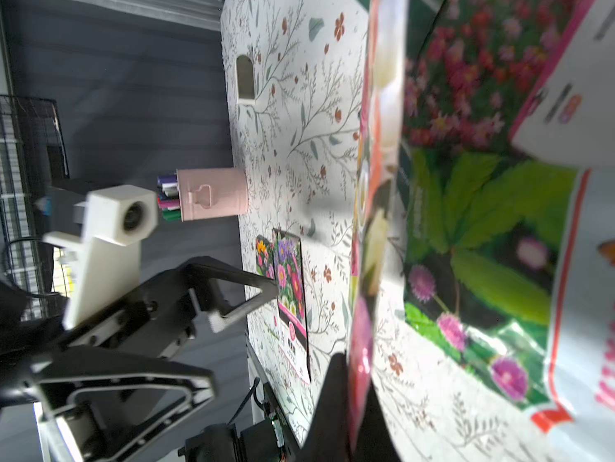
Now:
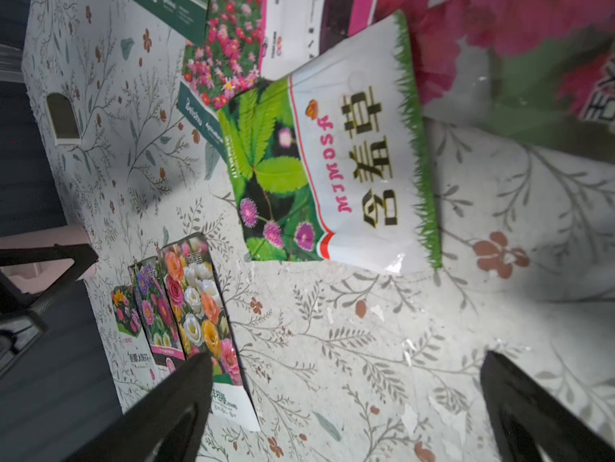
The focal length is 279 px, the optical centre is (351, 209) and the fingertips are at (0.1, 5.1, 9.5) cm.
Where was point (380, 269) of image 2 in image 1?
out of view
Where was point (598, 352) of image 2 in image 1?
out of view
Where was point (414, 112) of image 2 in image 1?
out of view
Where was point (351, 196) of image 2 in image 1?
out of view
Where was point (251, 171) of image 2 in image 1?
[445, 249]
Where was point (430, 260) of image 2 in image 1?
out of view
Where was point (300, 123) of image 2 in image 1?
[577, 254]
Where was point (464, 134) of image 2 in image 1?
out of view
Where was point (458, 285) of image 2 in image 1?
out of view
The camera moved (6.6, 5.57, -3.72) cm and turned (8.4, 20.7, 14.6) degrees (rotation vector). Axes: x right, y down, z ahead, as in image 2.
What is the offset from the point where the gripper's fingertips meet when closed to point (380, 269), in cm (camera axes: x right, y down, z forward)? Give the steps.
In image 1: out of view, so can't triangulate
Depth by eye: about 13.9 cm
Right of the camera: about 1.5 cm
Down from the camera: about 2.8 cm
From the fingertips = (right, down, depth) - fingertips = (1.5, 2.8, 13.9) - (0.1, 5.1, 9.5) = (1.4, -2.3, 4.4) cm
Would closing now pinch that exact spot? no
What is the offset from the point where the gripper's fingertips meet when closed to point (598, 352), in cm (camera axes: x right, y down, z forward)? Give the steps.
In image 1: out of view, so can't triangulate
Depth by eye: about 10.1 cm
Right of the camera: about 9.0 cm
Down from the camera: about 4.8 cm
From the fingertips = (right, down, depth) - fingertips = (9.0, 4.8, 10.1) - (0.1, 5.1, 9.5) = (8.9, -0.3, 0.6) cm
Would closing now pinch that exact spot? no
